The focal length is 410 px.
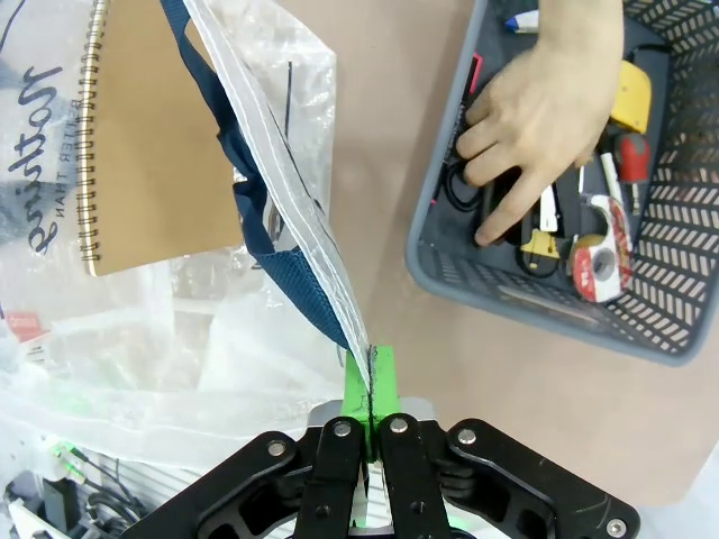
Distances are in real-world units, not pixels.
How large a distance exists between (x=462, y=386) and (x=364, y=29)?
333mm

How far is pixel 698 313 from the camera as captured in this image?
0.732 ft

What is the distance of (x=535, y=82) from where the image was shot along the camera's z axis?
0.22 meters

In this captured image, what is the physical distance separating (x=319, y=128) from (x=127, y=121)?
0.517ft

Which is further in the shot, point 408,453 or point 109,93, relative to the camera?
point 109,93

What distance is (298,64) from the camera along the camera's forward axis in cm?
31.7

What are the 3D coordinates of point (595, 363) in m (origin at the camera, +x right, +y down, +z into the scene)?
(0.230, 0.084, 0.346)

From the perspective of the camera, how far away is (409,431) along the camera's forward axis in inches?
3.80

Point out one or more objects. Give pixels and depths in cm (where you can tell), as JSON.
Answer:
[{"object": "store", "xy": [540, 302]}, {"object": "shopping bag", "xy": [270, 146]}, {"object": "spiral notebook", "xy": [157, 146], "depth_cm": 25.7}]

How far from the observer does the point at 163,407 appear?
38.6cm

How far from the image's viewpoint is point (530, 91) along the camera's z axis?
0.23 metres

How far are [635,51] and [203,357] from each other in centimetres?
51.9

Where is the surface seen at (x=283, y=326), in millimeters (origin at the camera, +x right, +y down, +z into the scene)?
(-68, 43, 355)

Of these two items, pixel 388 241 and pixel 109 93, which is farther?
pixel 388 241

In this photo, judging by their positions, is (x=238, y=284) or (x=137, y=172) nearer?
(x=137, y=172)

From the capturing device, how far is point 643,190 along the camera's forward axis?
31.2cm

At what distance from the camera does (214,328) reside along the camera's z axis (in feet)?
1.19

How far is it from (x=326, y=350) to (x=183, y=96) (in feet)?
0.80
